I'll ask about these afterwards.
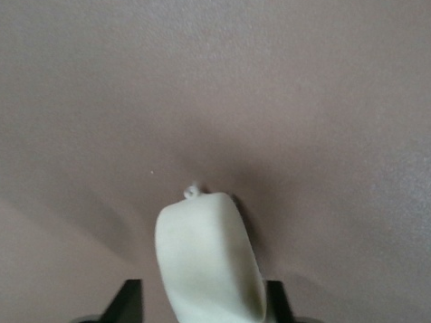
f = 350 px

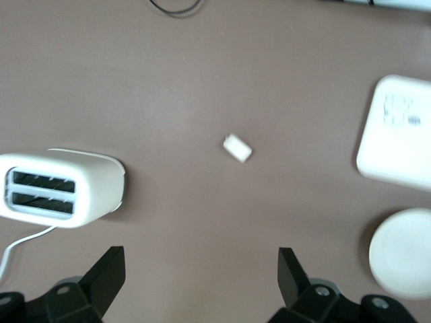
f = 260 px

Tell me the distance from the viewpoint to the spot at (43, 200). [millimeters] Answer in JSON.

{"answer_mm": 533}

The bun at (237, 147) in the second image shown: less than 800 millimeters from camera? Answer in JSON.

{"answer": true}

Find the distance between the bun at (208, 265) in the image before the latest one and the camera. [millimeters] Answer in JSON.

{"answer_mm": 141}

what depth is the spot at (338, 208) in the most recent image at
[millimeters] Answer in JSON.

{"answer_mm": 610}

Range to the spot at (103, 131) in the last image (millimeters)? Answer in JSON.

{"answer_mm": 639}

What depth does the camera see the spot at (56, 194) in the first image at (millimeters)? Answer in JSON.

{"answer_mm": 188}

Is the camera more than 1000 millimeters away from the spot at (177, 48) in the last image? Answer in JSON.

{"answer": false}

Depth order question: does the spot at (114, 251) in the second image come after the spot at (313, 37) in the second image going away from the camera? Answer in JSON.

{"answer": false}

